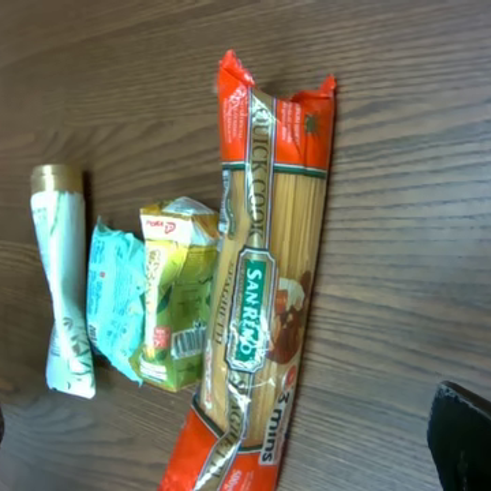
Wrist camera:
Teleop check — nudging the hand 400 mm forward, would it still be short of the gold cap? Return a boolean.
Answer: false
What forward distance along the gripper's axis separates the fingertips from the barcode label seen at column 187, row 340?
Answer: 194 mm
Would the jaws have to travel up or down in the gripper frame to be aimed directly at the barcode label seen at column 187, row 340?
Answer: down
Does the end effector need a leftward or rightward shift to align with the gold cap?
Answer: left
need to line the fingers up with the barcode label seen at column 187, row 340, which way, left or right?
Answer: left
